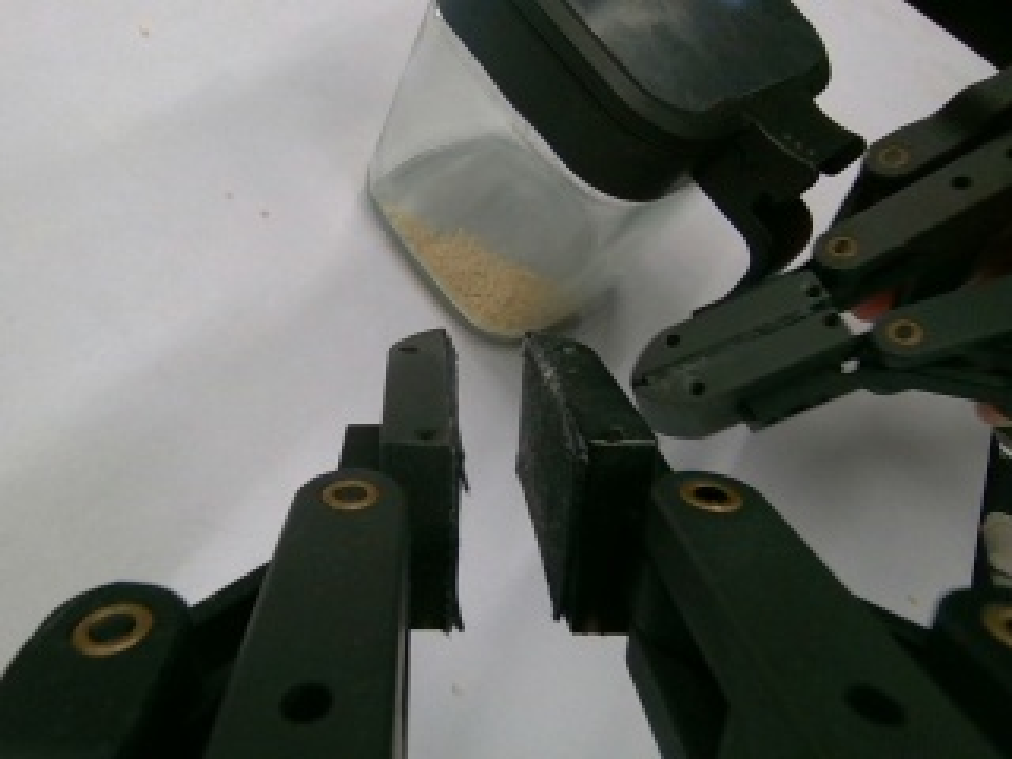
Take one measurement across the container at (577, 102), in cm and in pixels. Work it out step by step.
True span ≈ 11.6 cm
Edges: (376, 209), (816, 40)
Apparent span = √((816 − 376)² + (209 − 40)²) = 471 px
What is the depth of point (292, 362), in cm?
17.8
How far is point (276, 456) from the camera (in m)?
0.165
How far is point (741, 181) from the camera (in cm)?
14.0
